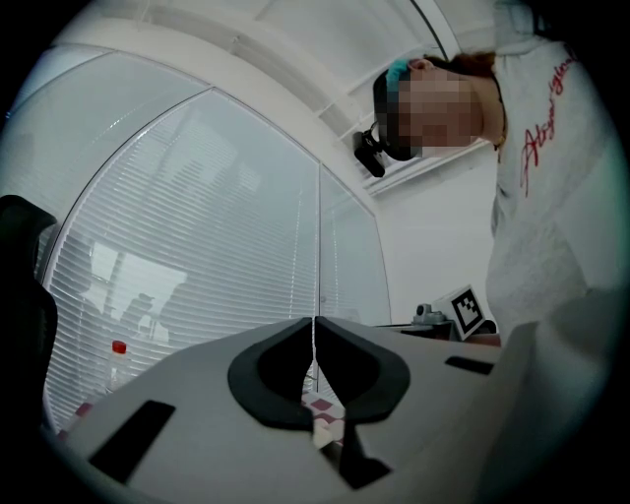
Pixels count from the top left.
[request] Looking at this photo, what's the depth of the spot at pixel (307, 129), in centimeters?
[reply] Approximately 134.0cm.
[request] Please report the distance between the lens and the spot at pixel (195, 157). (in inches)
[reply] Approximately 19.3in.
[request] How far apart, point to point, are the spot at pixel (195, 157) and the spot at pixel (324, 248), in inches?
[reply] Approximately 33.5in.
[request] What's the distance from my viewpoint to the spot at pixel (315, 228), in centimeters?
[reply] Approximately 95.0cm.
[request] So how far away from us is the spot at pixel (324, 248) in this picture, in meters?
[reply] Approximately 0.951m.
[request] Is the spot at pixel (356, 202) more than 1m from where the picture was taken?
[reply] Yes.
